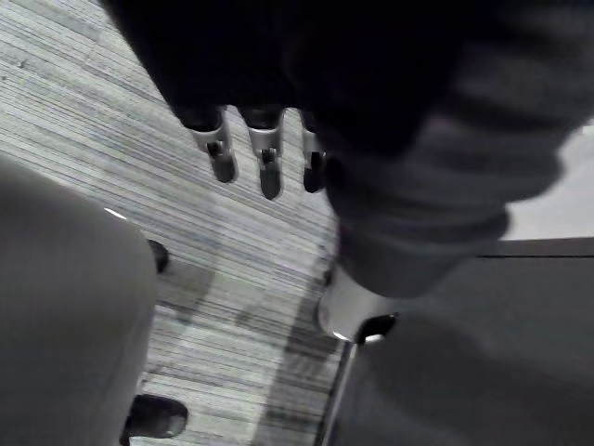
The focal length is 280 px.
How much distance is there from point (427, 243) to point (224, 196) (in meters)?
0.545

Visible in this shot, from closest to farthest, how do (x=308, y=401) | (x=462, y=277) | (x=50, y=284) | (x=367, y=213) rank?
1. (x=367, y=213)
2. (x=50, y=284)
3. (x=462, y=277)
4. (x=308, y=401)

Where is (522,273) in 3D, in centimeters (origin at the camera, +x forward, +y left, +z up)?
(22.0, -17.2, -3.2)

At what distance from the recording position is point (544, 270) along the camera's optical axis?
207 millimetres

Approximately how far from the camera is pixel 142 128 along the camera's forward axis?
52.7cm

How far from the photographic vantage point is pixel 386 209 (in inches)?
2.52

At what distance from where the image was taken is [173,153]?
0.544 meters

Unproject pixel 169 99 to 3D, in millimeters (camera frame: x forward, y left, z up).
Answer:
(72, 34, 34)

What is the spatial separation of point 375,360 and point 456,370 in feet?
0.370

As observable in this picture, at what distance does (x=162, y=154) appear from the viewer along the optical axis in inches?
21.18

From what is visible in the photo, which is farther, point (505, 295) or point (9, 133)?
point (9, 133)

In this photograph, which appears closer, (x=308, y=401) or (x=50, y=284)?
(x=50, y=284)

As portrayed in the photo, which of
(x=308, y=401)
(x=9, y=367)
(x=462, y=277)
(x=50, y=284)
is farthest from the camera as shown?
(x=308, y=401)

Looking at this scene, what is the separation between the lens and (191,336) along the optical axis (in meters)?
0.545

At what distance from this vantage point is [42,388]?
0.128 metres

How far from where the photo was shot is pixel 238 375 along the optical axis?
1.872 ft

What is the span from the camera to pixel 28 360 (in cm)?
12.3

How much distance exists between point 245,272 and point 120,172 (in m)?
0.297

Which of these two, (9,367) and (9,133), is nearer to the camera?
(9,367)

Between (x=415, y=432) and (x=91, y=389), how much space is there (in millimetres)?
259

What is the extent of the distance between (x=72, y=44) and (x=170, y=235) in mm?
377

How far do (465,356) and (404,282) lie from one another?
18.8 centimetres

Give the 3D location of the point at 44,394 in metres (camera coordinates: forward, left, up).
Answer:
(0.129, 0.121, -0.075)
